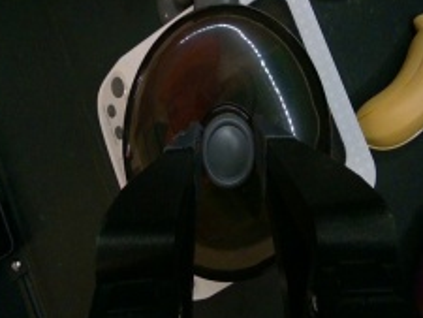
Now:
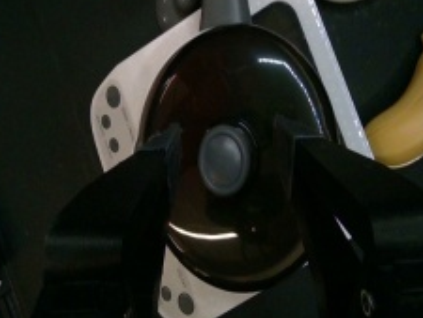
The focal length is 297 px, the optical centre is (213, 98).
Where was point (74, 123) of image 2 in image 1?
[83, 115]
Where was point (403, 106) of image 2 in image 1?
[393, 88]
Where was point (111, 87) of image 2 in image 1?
[116, 78]
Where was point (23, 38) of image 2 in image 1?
[36, 38]
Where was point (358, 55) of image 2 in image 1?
[351, 41]
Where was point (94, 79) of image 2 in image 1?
[101, 74]
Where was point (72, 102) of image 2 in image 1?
[81, 96]
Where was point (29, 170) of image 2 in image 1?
[43, 160]
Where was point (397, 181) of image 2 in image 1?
on the gripper
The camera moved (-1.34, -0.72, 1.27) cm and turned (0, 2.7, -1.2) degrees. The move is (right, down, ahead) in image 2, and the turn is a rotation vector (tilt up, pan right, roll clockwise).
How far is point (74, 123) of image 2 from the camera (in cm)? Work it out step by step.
In image 1: (83, 115)
Lens distortion: small, but non-square pixels can throw off triangulation
Estimated depth ≈ 26.0 cm
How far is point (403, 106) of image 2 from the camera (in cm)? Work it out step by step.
In image 1: (393, 88)
Lens distortion: small
Without the rotation = (393, 88) rotated by (0, -2.7, 1.2) degrees = (375, 92)
Parallax in x = 375 − 403 = -28 px
Pixels from centre = 375 − 213 = 162 px
Depth = (focal length × move right − pixels from centre × move ahead) / parallax = (297 × (-1.34) − 162 × 1.27) / (-28) = (-397.98 − 205.74) / (-28) = -603.72 / (-28) = 21.6 cm
